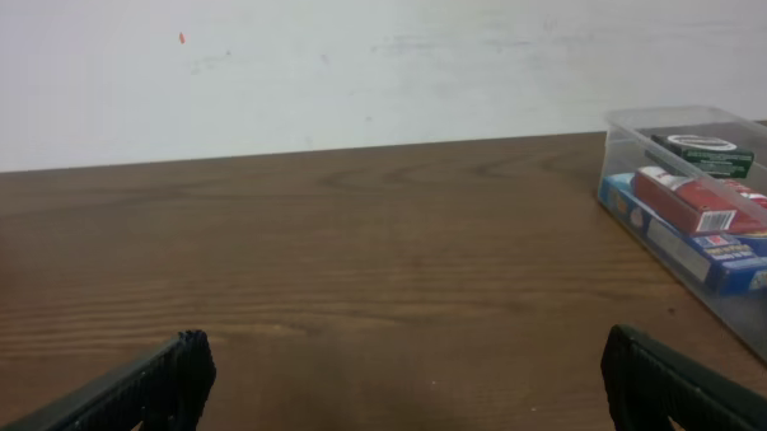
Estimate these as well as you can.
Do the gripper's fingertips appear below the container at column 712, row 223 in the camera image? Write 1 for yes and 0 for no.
1
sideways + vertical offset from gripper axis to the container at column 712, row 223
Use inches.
right: 10.4 / down: 3.7
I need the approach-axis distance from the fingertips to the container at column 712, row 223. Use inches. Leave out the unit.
9.1
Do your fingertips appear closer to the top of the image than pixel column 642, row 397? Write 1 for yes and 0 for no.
1
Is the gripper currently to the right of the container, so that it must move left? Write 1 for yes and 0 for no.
0
